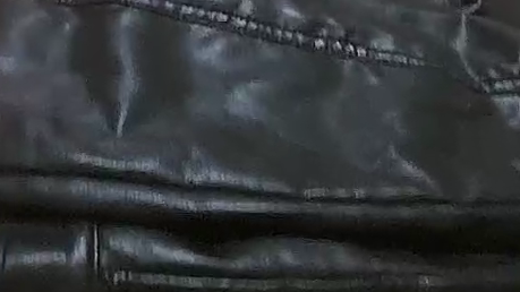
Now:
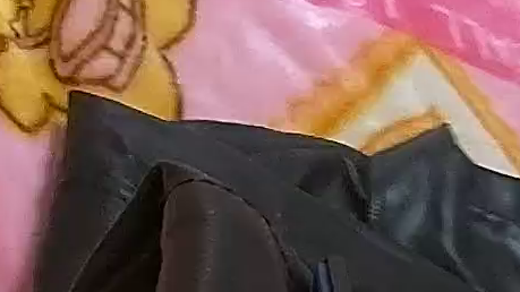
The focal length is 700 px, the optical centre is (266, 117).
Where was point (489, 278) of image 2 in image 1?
out of view
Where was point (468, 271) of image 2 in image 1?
out of view
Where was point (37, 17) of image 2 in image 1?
out of view
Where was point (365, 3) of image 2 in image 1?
out of view
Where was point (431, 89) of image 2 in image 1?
out of view
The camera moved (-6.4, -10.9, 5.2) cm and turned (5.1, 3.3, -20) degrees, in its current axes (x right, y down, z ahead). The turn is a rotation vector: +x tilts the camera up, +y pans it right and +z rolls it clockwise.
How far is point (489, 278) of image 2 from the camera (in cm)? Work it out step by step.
In image 1: out of view, so can't triangulate
Depth ≈ 37.4 cm
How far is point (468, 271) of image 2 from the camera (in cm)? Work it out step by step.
In image 1: out of view, so can't triangulate
Depth ≈ 36.3 cm
